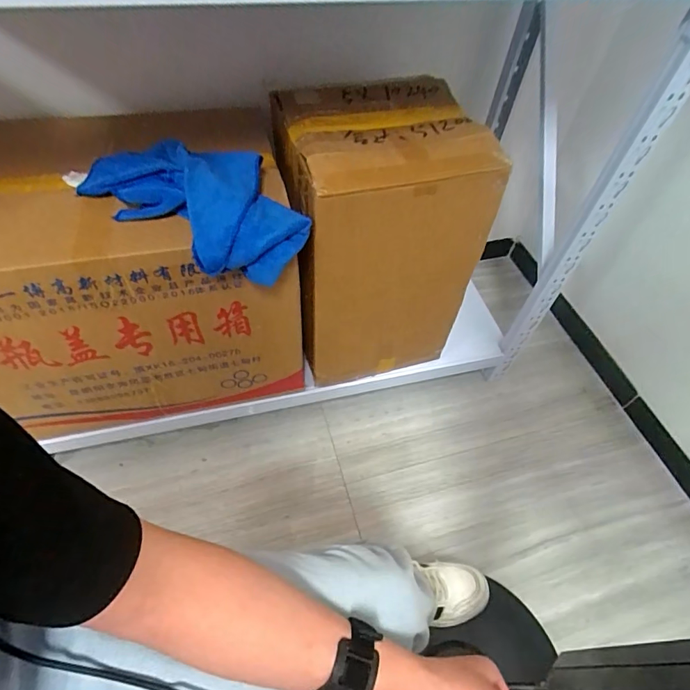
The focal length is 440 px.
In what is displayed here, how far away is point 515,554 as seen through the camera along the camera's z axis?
37.83 inches

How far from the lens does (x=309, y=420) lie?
3.650ft

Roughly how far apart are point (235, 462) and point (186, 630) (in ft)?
2.47

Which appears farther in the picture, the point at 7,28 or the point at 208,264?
the point at 7,28

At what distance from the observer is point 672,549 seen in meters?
0.99

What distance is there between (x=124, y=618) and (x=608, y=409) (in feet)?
4.11

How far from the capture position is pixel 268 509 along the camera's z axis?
3.258 ft

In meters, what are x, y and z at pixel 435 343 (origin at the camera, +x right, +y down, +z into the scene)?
(0.202, -0.002, 0.982)

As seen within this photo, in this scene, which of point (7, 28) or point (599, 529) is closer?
point (7, 28)

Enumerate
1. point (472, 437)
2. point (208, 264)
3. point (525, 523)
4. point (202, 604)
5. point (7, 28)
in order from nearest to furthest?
point (202, 604) < point (208, 264) < point (7, 28) < point (525, 523) < point (472, 437)

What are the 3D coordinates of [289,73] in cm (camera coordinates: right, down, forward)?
(-8.6, -42.1, 67.9)

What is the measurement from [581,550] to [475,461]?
288mm

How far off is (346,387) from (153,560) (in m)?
0.73

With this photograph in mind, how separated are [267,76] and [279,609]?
0.74 m

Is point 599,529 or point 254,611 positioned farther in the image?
point 599,529

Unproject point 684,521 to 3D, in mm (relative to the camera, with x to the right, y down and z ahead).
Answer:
(798, 415, 1030)

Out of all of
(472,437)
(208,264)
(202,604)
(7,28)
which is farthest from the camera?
(472,437)

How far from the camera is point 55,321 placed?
2.144 ft

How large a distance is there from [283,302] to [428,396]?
589 millimetres

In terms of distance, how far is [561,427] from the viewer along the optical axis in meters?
1.16

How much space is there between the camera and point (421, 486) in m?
1.04

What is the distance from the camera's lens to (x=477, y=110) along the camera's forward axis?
35.43 inches

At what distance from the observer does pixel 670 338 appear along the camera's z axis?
106.4cm
